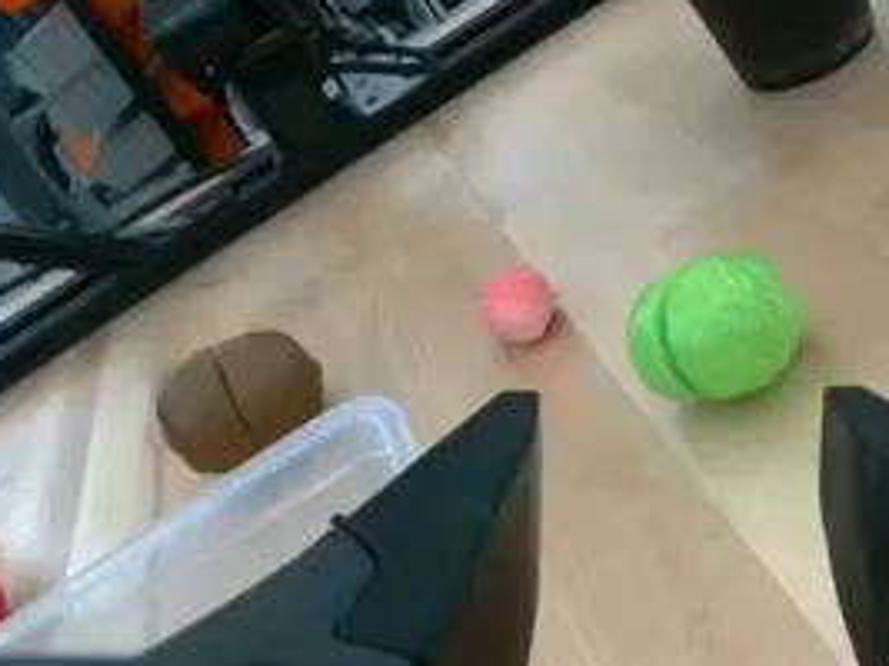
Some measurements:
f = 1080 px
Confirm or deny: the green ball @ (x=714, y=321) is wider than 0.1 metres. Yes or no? no
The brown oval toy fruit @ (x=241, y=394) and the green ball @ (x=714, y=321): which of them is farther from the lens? the brown oval toy fruit
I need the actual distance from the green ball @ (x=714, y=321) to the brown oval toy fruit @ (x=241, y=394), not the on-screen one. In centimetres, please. approximately 20.9 centimetres
